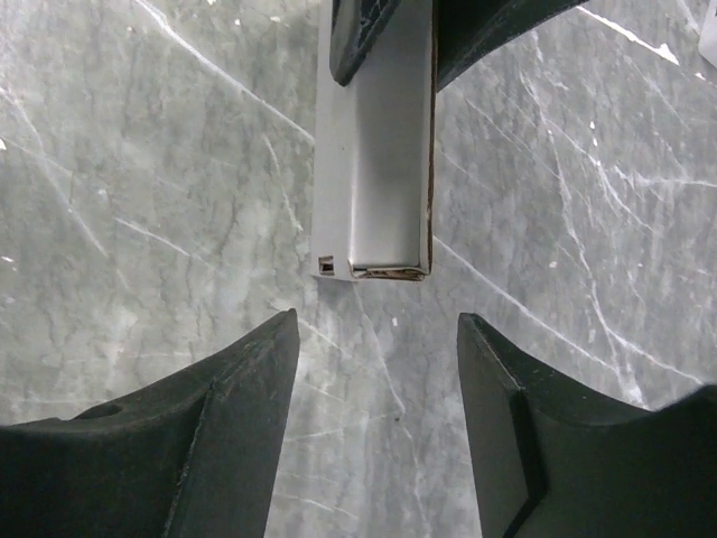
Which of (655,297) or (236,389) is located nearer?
(236,389)

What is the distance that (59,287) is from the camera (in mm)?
198

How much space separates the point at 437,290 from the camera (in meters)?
0.256

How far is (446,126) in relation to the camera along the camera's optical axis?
0.258m

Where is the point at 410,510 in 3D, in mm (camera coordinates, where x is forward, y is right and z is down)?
(251, 27, 126)

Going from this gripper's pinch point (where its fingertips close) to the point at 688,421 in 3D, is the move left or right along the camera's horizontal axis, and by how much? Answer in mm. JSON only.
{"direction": "right", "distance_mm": 21}

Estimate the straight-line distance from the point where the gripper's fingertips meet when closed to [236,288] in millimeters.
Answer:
94

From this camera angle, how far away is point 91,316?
202mm

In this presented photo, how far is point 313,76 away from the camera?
233 mm

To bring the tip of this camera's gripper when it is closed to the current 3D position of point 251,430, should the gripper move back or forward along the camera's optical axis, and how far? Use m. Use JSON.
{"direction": "back", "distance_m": 0.042}

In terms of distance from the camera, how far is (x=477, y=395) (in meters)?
0.117

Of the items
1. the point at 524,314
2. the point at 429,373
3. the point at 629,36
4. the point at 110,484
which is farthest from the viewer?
the point at 629,36

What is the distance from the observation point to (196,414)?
80mm

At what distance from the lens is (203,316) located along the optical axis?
21.6cm

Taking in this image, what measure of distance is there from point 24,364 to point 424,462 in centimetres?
18.4

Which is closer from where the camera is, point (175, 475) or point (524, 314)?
point (175, 475)

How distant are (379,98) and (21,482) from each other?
0.135 meters

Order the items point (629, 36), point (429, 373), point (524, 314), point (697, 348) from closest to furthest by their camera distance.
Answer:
point (429, 373), point (524, 314), point (629, 36), point (697, 348)

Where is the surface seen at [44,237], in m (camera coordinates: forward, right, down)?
(0.196, -0.121, -0.012)

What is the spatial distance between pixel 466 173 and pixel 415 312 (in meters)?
0.081

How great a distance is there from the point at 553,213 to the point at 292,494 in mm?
210

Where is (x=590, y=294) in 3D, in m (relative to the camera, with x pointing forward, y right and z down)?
(0.294, 0.146, 0.016)

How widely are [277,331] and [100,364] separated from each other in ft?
0.360

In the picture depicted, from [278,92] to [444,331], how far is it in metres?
0.145

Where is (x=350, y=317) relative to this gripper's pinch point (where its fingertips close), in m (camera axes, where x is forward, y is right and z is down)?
(0.090, -0.010, 0.006)

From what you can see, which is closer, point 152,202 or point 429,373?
point 152,202

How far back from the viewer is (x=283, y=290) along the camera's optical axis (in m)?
0.228
